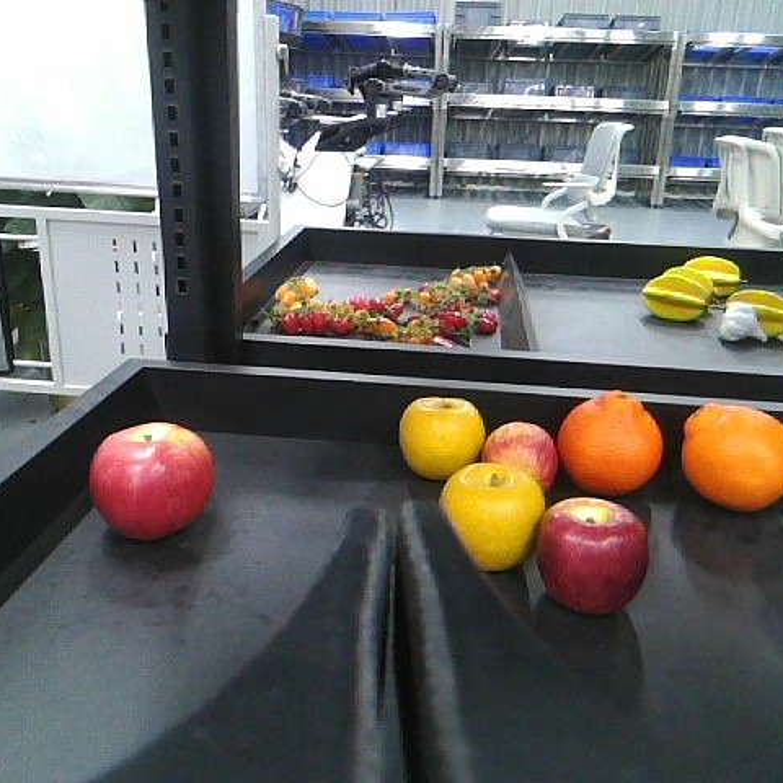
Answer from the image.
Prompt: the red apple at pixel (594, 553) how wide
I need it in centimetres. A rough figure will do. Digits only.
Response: 8

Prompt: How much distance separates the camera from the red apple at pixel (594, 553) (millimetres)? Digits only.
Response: 560

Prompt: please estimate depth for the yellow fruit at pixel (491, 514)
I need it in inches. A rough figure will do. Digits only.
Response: 24

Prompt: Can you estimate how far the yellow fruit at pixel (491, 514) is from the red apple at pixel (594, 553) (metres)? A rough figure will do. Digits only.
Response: 0.08

